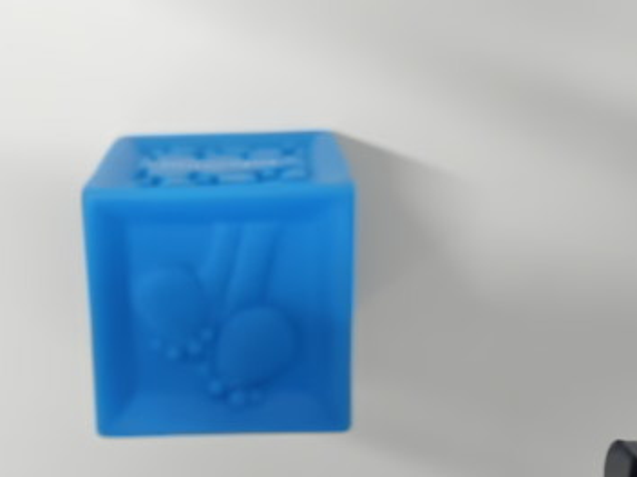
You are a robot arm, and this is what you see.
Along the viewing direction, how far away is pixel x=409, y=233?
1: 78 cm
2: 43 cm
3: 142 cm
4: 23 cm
4
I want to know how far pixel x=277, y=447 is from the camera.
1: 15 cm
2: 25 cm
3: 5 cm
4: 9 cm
2
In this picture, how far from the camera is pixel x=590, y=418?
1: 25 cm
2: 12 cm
1
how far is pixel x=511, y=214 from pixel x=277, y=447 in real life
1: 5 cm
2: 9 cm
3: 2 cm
2
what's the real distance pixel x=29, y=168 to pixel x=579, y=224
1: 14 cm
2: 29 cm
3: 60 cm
1
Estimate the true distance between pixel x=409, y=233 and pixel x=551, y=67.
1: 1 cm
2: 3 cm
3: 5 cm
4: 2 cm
3
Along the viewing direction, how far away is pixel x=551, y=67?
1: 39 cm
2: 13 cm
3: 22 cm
3
